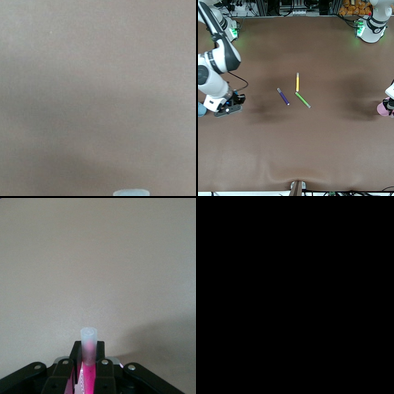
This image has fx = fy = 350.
distance from camera to the spot at [40, 167]? (in m) Answer in JSON.
Answer:
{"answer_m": 0.335}
Could you check if the spot at [33, 128] is closer to the camera than 0.2 m? Answer in JSON.
Answer:
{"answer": false}
Depth to the spot at [176, 143], please. (in m) Answer in JSON.
Answer:
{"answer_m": 0.307}
Distance of the spot at [192, 112] from the lens? (in m) Answer in JSON.
Answer:
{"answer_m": 0.304}
